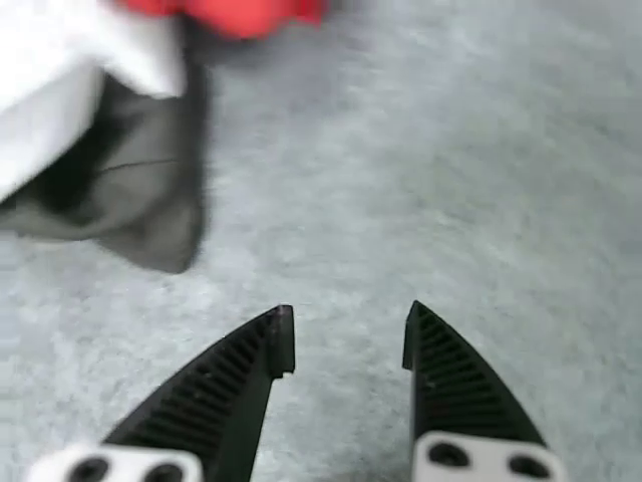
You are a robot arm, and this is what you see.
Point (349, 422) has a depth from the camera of 213 millimetres.
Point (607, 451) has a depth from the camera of 225 millimetres.
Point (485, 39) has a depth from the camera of 162 millimetres.
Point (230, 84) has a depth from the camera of 166 millimetres.
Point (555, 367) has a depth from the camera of 205 millimetres.
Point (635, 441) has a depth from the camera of 224 millimetres.
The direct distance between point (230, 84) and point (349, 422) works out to 156 millimetres.
